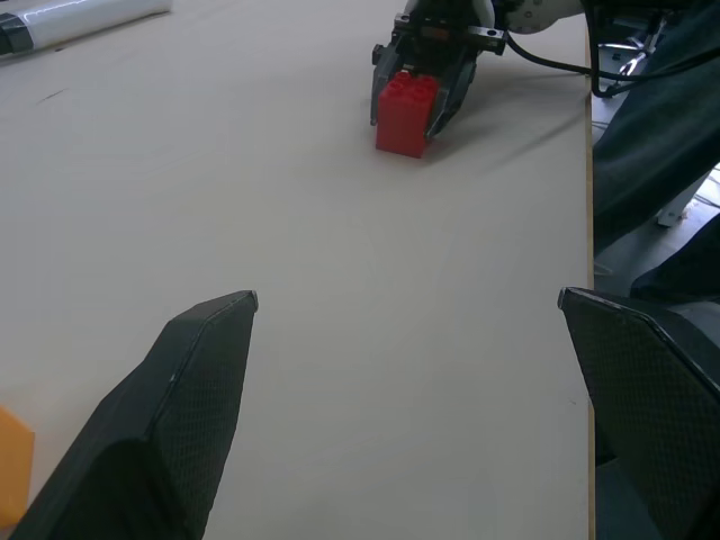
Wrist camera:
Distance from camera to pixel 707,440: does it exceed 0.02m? Yes.
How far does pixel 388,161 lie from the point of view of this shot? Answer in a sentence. From the viewpoint of this photo, pixel 388,161 is 0.270m away.
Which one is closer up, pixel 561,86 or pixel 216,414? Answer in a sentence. Of pixel 216,414 and pixel 561,86, the one nearer the lens is pixel 216,414.
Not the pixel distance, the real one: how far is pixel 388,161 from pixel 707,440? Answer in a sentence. A string stretched from pixel 388,161 to pixel 707,440 would measure 0.231m.
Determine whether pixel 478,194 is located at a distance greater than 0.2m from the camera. Yes.
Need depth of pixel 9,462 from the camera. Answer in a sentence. Pixel 9,462 sits 0.136m from the camera.
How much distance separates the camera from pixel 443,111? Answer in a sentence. Seen from the camera, pixel 443,111 lies at a depth of 0.274m.
